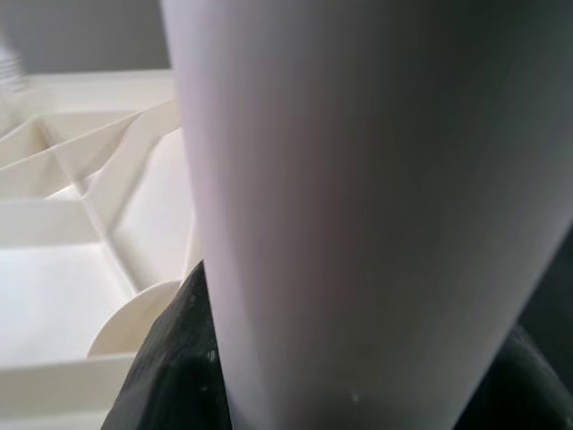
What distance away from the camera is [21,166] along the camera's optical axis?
0.778ft

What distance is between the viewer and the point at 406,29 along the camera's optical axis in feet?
0.127

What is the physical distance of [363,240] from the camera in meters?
0.049

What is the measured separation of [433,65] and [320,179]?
0.018 m

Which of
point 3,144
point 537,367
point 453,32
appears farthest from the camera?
point 3,144

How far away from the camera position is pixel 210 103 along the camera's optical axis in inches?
1.98

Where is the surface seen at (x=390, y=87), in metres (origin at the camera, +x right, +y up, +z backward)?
(0.012, 0.014, -0.041)

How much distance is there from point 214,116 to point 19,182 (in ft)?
0.782

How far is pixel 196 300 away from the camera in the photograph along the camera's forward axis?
64mm

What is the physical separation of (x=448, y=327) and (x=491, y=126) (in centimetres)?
3.1

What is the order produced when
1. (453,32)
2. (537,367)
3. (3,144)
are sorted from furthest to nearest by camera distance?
(3,144) → (537,367) → (453,32)

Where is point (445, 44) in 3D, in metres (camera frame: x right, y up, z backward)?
(0.017, 0.018, -0.039)

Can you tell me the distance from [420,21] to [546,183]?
0.029 meters

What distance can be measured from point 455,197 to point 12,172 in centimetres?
27.1

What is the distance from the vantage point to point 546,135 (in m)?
0.045

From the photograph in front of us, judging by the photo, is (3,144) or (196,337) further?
(3,144)

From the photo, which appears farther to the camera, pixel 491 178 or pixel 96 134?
pixel 96 134

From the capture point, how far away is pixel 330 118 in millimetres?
43

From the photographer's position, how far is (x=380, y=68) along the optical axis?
0.041 metres

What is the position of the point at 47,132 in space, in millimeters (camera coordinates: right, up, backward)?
(-208, 68, -311)

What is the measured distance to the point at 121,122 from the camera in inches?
11.99
